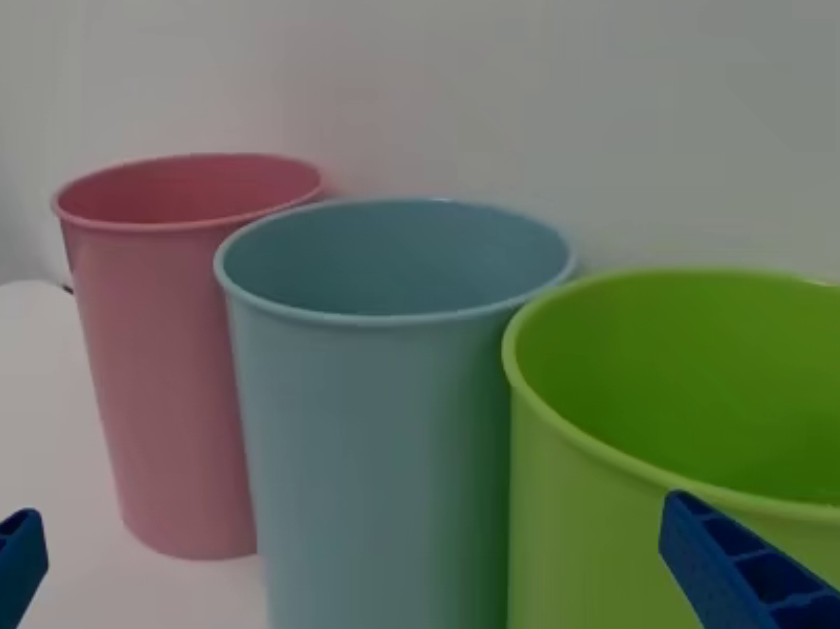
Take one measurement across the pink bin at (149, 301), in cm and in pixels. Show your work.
True size ≈ 26.6 cm
Opposite edges: (188, 157), (188, 556)
Apparent size = 556 - 157 = 399 px
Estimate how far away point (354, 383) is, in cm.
31.7
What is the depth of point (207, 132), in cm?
62.6
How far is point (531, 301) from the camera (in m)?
0.311
